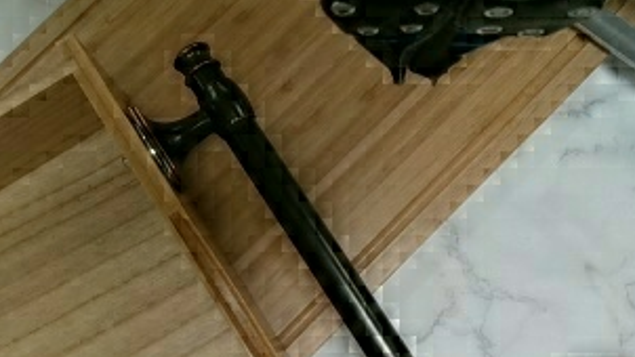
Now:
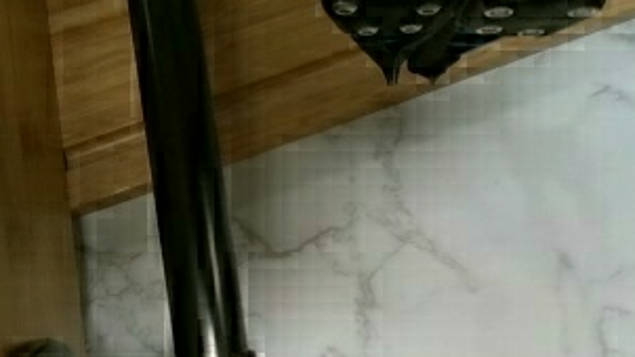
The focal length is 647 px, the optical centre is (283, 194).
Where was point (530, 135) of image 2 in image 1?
[534, 200]
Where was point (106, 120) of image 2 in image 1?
[291, 309]
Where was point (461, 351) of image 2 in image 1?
[554, 349]
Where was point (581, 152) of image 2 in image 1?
[569, 197]
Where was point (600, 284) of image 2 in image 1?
[617, 272]
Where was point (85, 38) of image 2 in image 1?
[257, 268]
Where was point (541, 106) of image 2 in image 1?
[532, 179]
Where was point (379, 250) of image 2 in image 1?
[478, 311]
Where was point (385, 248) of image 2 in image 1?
[481, 308]
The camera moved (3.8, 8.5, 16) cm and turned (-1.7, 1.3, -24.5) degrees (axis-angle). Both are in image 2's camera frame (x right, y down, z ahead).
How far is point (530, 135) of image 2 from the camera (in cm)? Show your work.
In image 1: (534, 200)
Lens distortion: small
Without the rotation = (534, 200) rotated by (1.7, -1.3, 24.5) degrees = (496, 281)
Disparity in y = 281 − 135 = 146 px
Pixels from centre = 281 − 194 = 87 px
Depth = (focal length × move down − pixels from centre × move ahead) / disparity = (647 × 8.5 − 87 × 16) / 146 = (5499.5 − 1392) / 146 = 4107.5 / 146 = 28.1 cm
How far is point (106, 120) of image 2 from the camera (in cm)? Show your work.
In image 1: (291, 309)
Lens distortion: small
Without the rotation = (291, 309) rotated by (1.7, -1.3, 24.5) degrees = (233, 280)
Disparity in y = 280 − 120 = 160 px
Pixels from centre = 280 − 194 = 86 px
Depth = (focal length × move down − pixels from centre × move ahead) / disparity = (647 × 8.5 − 86 × 16) / 160 = (5499.5 − 1376) / 160 = 4123.5 / 160 = 25.8 cm
